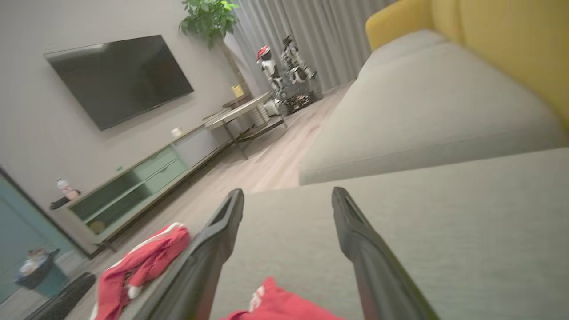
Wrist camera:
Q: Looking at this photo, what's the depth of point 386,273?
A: About 7 centimetres.
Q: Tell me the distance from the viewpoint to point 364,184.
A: About 36 centimetres.
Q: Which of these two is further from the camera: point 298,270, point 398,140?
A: Point 398,140.
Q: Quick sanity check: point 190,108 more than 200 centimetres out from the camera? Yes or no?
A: Yes.
